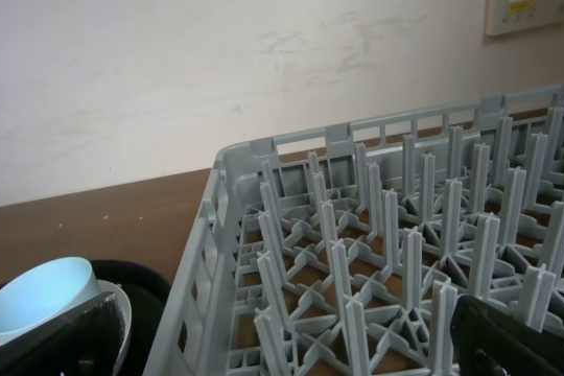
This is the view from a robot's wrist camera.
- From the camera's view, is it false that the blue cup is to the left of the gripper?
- no
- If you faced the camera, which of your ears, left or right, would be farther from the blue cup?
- left
